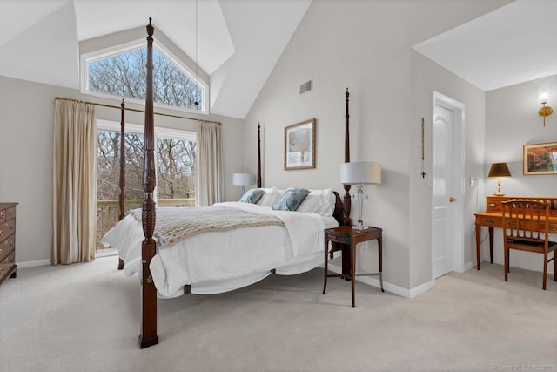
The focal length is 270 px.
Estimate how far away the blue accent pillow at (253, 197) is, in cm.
421.1
